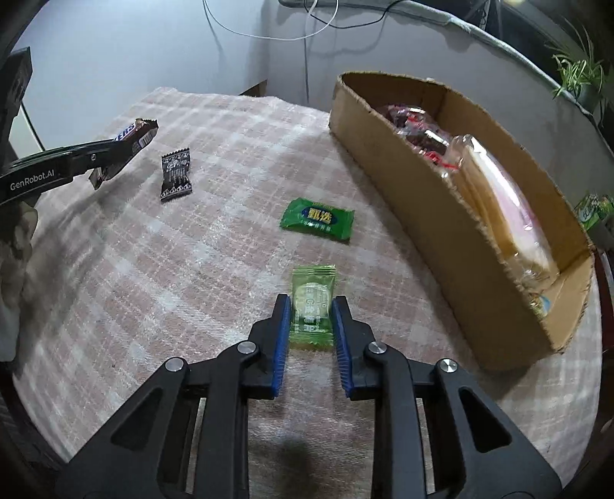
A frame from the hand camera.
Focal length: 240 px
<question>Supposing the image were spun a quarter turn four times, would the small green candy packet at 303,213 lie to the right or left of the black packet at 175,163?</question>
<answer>right</answer>
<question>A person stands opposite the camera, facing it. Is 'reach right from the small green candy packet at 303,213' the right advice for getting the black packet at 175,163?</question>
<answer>yes</answer>
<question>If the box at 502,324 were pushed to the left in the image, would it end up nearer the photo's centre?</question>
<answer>yes</answer>
